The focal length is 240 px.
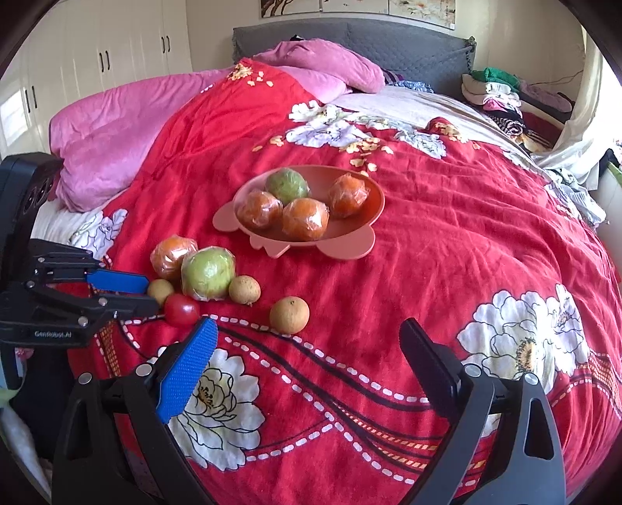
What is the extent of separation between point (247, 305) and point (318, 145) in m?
0.281

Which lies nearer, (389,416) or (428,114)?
(389,416)

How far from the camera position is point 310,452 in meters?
0.104

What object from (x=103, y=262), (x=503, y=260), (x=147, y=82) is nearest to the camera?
(x=503, y=260)

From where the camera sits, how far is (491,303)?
0.473ft

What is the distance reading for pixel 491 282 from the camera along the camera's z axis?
0.506ft

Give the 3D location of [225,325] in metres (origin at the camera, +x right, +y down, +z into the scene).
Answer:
(-0.061, 0.052, 0.165)

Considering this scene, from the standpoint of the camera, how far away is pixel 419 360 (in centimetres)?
8.5

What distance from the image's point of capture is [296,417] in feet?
0.382

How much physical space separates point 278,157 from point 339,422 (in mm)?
323

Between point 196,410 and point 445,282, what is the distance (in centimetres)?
20.2

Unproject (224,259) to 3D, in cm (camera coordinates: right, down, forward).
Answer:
(-6.5, 0.3, 17.8)

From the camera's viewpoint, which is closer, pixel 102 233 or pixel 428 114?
pixel 102 233

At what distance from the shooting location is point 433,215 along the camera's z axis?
0.754 ft

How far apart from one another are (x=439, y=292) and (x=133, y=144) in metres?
0.496

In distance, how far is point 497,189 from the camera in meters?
0.252

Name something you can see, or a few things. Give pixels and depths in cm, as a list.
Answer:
- wrapped green fruit [207,274]: 16.6 cm
- red tomato [180,308]: 16.2 cm
- pink plate [350,248]: 18.0 cm

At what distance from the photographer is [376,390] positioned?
12.4 cm
